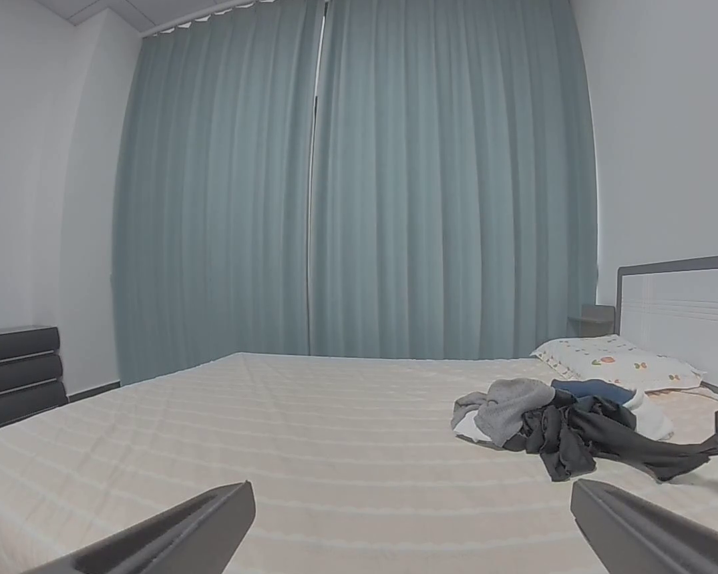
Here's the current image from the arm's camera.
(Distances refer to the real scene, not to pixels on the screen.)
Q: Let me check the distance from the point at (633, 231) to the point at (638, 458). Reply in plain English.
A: The real-world distance between the point at (633, 231) and the point at (638, 458) is approximately 1.320 meters.
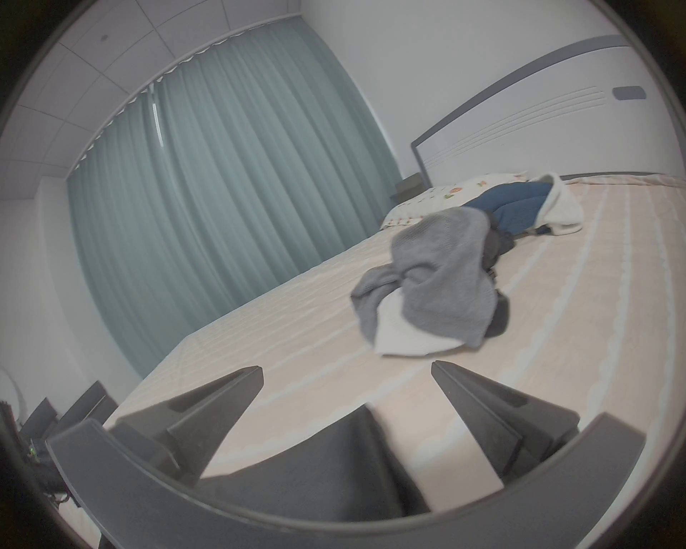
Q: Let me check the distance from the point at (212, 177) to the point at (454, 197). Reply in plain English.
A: The real-world distance between the point at (212, 177) and the point at (454, 197) is approximately 1.558 meters.
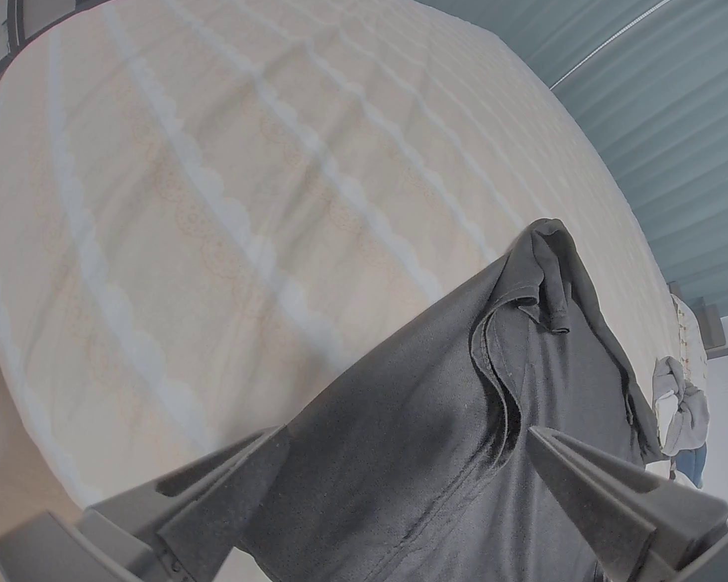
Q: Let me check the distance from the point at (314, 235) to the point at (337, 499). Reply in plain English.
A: The real-world distance between the point at (314, 235) and the point at (337, 499) is approximately 0.139 meters.
